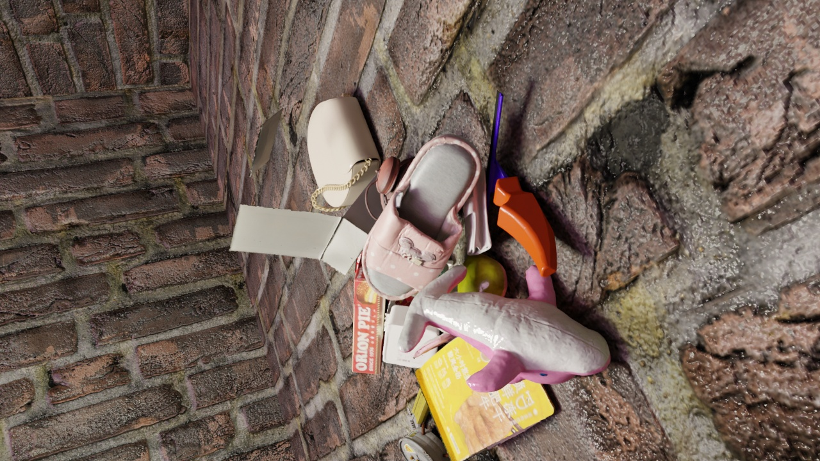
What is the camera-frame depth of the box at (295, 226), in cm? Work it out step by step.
Opposite edges: (239, 208), (368, 236)
True size across the line of sight ~ 22.4 cm
Size in pixels = sqrt((368 - 239)**2 + (236 - 208)**2) = 132 px
Focal length ~ 590 px
Depth = focal length * true size / size in pixels = 590 * 22.4 / 132 = 100.1 cm
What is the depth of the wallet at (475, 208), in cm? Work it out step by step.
Opposite edges: (480, 174), (486, 251)
True size across the line of sight ~ 10.7 cm
Size in pixels = sqrt((486 - 480)**2 + (251 - 174)**2) = 77 px
Depth = focal length * true size / size in pixels = 590 * 10.7 / 77 = 82.0 cm
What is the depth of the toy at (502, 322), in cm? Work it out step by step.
Opposite edges: (398, 343), (607, 343)
True size across the line of sight ~ 26.4 cm
Size in pixels = 607 - 398 = 209 px
Depth = focal length * true size / size in pixels = 590 * 26.4 / 209 = 74.5 cm
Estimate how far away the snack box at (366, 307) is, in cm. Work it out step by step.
Opposite edges: (360, 254), (356, 372)
True size across the line of sight ~ 23.0 cm
Size in pixels = sqrt((360 - 356)**2 + (372 - 254)**2) = 118 px
Depth = focal length * true size / size in pixels = 590 * 23.0 / 118 = 115.0 cm
